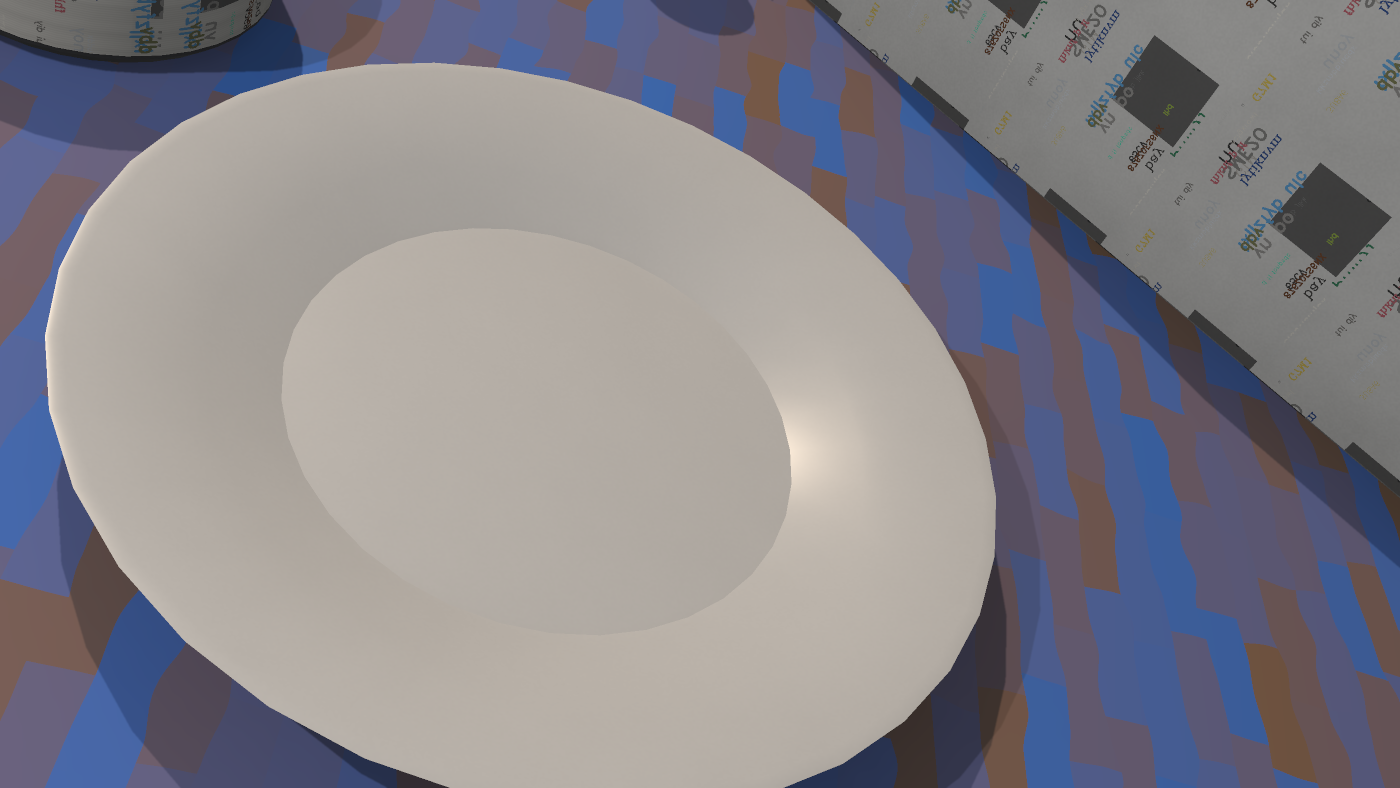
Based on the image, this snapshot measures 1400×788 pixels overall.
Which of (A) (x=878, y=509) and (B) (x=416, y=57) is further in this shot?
(B) (x=416, y=57)

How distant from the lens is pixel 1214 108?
1.220 ft

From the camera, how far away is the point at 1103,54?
0.39 metres

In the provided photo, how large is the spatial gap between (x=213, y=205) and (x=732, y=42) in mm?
189

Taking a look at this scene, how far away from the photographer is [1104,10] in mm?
383

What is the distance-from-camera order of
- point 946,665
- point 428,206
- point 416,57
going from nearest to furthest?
point 946,665, point 428,206, point 416,57

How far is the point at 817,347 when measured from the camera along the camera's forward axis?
32.0 centimetres

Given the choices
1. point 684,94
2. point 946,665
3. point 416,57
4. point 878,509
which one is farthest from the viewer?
point 684,94

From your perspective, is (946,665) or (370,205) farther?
(370,205)

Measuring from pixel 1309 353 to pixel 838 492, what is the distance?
0.17 m

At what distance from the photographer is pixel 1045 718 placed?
28.3cm

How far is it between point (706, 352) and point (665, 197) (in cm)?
4.5

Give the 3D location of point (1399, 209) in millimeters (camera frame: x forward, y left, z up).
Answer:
(349, -180, 48)

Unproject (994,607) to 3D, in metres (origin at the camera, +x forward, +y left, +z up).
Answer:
(0.299, -0.065, -0.047)

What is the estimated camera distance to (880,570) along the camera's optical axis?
27.7cm

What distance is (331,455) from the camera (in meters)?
0.26

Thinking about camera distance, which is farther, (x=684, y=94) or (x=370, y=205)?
(x=684, y=94)

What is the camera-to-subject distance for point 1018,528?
1.042 ft

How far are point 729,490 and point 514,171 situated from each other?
0.316 feet

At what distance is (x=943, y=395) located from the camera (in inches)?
12.28

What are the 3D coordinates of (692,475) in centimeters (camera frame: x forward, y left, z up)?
(28.8, 0.2, -1.7)

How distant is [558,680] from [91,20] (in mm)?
185

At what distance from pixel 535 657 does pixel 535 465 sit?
0.05 meters
